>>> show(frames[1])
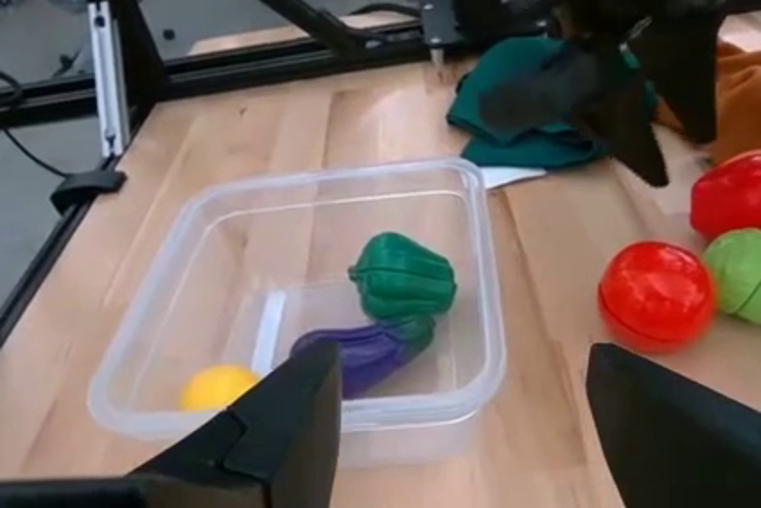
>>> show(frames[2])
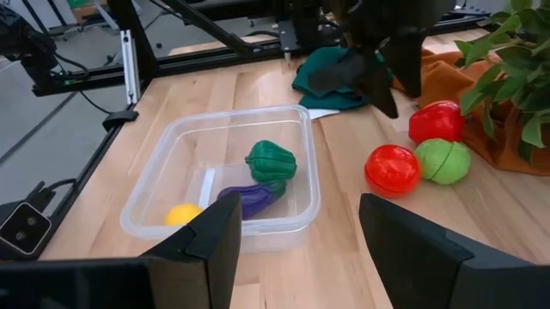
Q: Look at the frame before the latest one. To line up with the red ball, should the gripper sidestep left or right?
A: right
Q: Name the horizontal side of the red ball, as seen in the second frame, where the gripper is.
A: left
